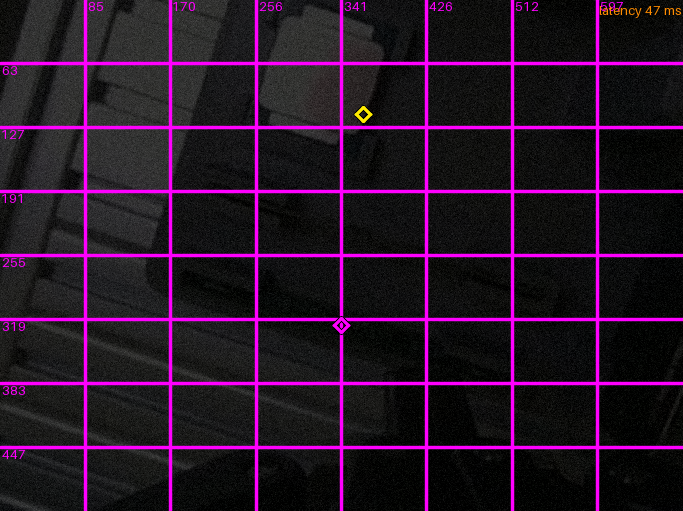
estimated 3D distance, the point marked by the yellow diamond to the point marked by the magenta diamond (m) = 0.088
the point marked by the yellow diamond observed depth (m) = 0.307
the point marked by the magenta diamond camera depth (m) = 0.336
